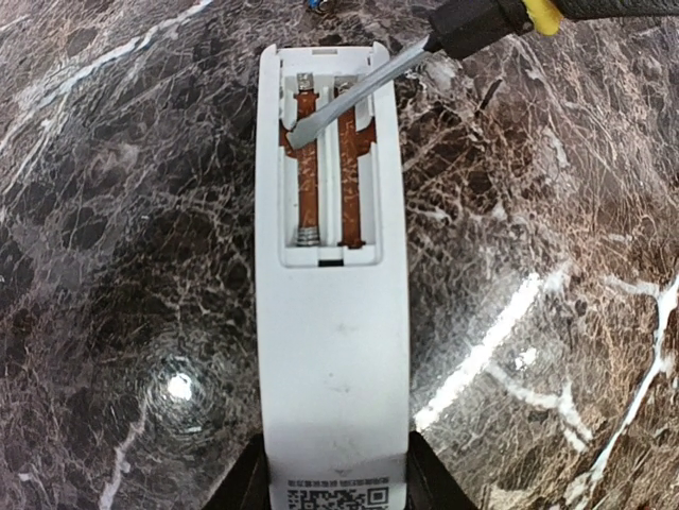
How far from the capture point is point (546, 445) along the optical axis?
100mm

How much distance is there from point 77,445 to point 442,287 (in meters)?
0.136

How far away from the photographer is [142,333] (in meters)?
0.100

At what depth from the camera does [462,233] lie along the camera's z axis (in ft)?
0.347

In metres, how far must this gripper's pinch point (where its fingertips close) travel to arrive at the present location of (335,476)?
0.015

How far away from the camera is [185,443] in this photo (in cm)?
9.7

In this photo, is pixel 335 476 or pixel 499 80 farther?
pixel 499 80

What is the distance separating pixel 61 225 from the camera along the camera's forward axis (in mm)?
102

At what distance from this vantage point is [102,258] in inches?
4.01

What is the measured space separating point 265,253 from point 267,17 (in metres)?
0.090

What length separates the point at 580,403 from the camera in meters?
0.102

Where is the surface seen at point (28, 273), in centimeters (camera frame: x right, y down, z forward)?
(-11.0, 0.6, 10.0)

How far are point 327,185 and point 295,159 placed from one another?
1.1 centimetres

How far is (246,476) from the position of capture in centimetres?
6.9

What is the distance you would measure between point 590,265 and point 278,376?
0.361 feet

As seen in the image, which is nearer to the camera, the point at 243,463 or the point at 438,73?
the point at 243,463

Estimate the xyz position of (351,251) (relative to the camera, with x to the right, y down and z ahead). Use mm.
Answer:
(5, -1, 83)

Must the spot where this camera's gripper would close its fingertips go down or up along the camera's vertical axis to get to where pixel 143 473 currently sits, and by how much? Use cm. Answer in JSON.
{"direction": "down", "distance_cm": 1.8}

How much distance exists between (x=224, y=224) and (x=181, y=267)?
0.059 feet

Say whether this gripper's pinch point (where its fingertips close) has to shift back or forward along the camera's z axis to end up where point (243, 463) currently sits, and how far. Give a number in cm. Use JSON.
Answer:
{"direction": "back", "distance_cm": 1.8}

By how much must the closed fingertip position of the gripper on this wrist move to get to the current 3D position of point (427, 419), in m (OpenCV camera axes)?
(0.027, -0.005, 0.008)

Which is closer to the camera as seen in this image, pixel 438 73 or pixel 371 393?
pixel 371 393

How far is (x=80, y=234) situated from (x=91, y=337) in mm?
34

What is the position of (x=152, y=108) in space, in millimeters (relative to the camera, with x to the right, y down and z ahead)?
(-60, -50, 107)

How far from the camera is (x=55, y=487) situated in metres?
0.093
